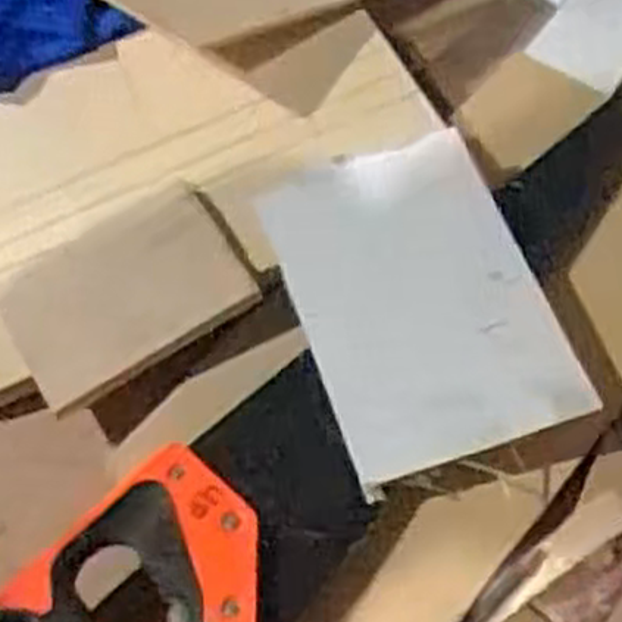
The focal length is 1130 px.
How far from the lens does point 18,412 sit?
62.1 centimetres

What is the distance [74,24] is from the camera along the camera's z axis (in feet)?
2.324

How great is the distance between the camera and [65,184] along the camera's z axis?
2.198 feet

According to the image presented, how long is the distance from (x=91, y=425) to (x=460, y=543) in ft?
0.677

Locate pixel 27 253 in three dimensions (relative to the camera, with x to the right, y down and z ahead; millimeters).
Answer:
(-164, -33, 655)

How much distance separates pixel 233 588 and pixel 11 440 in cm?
16.5

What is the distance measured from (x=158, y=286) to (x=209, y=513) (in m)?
0.132

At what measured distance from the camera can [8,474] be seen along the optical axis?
2.001ft

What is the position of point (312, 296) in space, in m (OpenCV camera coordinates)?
(0.001, -0.008, 0.612)

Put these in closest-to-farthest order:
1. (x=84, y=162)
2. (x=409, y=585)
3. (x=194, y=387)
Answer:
1. (x=409, y=585)
2. (x=194, y=387)
3. (x=84, y=162)

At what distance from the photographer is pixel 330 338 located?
602 millimetres

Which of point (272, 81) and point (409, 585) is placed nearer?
point (409, 585)

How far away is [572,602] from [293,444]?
15.5 cm

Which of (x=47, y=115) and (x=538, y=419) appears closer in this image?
(x=538, y=419)

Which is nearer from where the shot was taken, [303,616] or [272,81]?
[303,616]

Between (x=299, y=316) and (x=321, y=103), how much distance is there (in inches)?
5.53

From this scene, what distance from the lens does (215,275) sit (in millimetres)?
614

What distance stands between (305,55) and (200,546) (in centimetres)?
29.3

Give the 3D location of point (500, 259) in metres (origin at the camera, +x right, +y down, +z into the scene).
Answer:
(0.101, -0.028, 0.602)

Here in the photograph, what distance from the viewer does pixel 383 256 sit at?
61.3 cm

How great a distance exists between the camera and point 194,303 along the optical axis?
60.8cm

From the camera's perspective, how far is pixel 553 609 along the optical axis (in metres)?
0.543

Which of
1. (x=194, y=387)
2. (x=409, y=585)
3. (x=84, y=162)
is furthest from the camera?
(x=84, y=162)
